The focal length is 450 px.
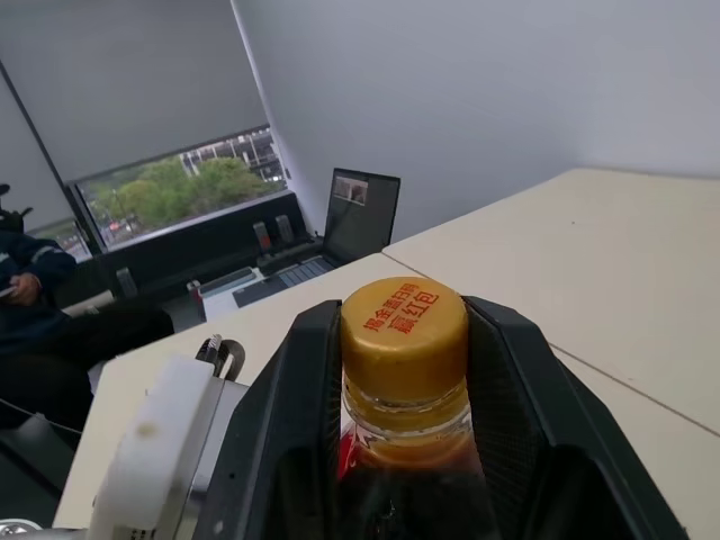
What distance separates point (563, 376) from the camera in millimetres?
67

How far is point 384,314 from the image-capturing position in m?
0.092

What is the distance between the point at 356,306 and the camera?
0.095 m

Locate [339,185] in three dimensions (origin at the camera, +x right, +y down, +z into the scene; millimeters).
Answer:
(-41, -211, 1111)

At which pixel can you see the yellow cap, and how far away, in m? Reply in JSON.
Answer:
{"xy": [405, 325], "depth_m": 0.088}

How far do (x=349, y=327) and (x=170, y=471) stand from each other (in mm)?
48

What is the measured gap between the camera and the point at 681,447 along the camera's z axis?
260 mm

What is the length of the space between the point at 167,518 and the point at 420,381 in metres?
0.060

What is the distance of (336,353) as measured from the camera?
0.264 feet

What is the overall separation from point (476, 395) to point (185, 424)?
6.4cm

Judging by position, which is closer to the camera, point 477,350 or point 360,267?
point 477,350

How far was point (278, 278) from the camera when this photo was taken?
956 mm

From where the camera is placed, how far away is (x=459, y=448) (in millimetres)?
93

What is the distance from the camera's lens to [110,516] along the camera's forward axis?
0.289 ft

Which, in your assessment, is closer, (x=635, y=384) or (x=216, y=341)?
(x=216, y=341)

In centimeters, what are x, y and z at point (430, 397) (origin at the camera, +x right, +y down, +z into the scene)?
(1.4, 2.5, 8.5)

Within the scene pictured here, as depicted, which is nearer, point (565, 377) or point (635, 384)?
point (565, 377)

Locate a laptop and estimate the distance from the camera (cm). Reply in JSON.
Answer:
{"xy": [356, 214], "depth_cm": 102.8}

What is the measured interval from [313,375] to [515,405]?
3.1cm
